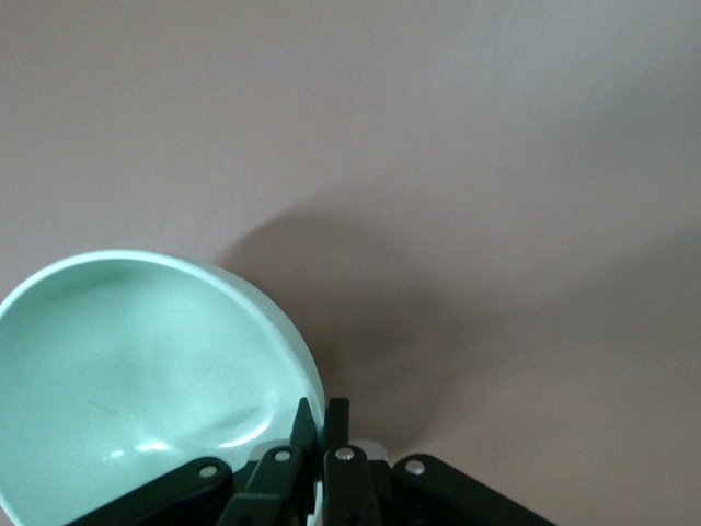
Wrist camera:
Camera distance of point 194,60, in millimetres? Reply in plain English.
Close to 205 millimeters.
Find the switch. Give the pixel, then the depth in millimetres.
This photo doesn't show any switch.
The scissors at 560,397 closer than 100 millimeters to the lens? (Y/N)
The camera can't see the scissors from here.
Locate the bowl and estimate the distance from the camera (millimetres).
131,373, 189 millimeters
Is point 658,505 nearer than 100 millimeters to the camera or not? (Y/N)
N
